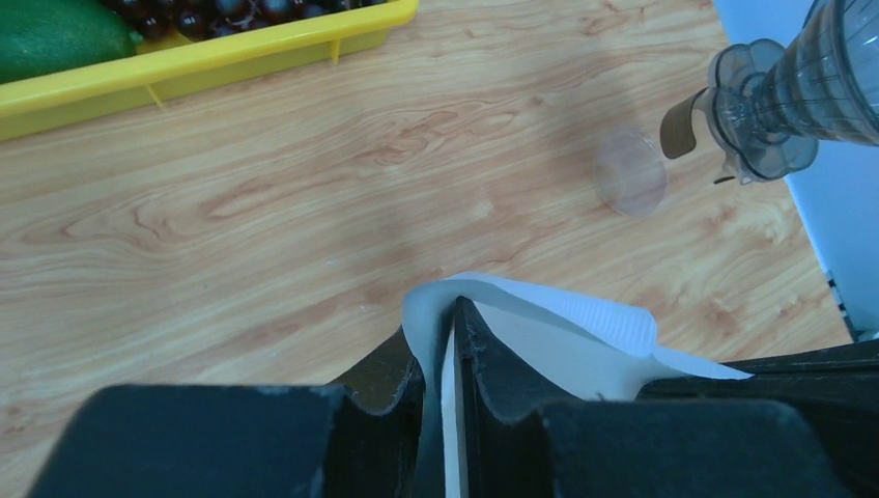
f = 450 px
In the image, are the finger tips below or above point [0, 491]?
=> Above.
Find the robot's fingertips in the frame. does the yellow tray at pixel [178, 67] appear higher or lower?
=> Higher.
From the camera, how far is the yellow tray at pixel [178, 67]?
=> Approx. 26.0cm.
